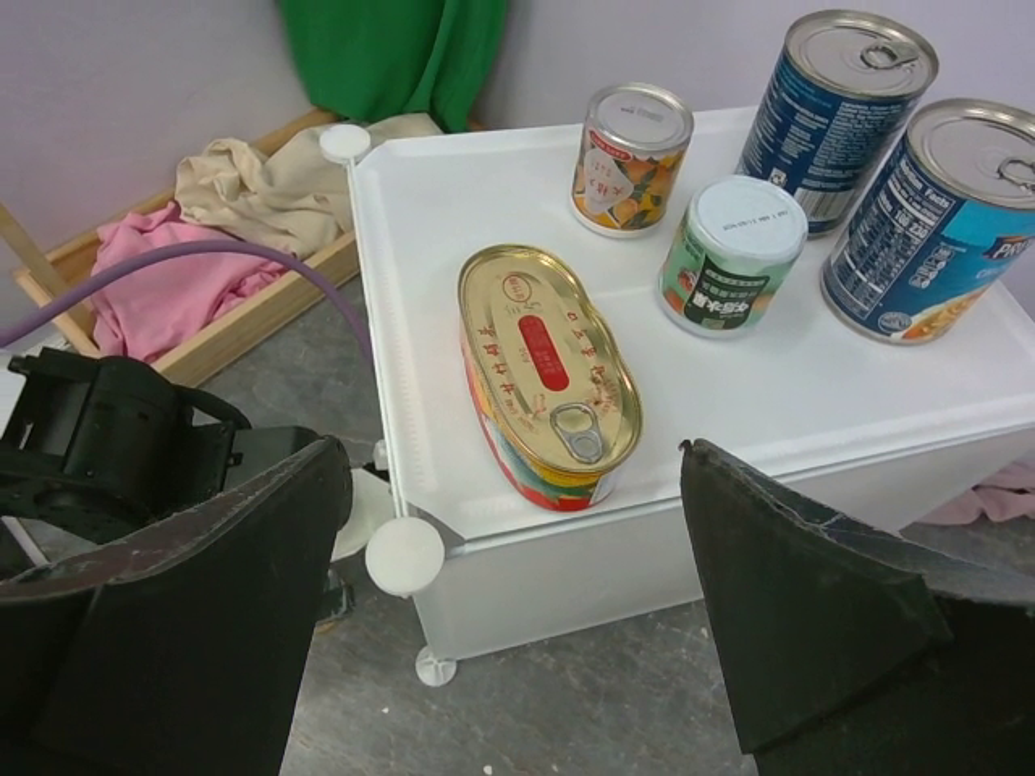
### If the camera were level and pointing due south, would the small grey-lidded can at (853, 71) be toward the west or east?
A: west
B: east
A

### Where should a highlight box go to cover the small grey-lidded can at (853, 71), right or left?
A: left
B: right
B

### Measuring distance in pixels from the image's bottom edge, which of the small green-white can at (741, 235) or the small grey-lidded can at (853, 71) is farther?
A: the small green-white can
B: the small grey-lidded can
B

